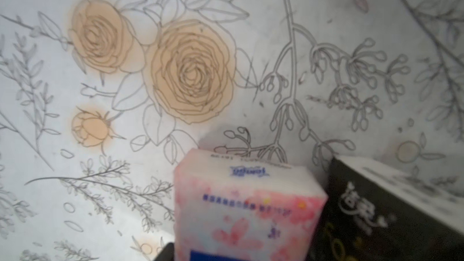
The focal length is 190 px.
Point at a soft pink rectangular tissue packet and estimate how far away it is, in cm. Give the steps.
Location: (226, 199)
Edge pixels: (175, 231), (312, 233)
Size in the image = √((312 − 175)² + (233 − 231)²) = 137 px
True size ≈ 4.7 cm
Depth = focal length × true size / size in the image = 190 × 4.7 / 137 = 6.5 cm
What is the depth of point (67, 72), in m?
0.088
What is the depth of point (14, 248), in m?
0.120
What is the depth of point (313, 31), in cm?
7.3
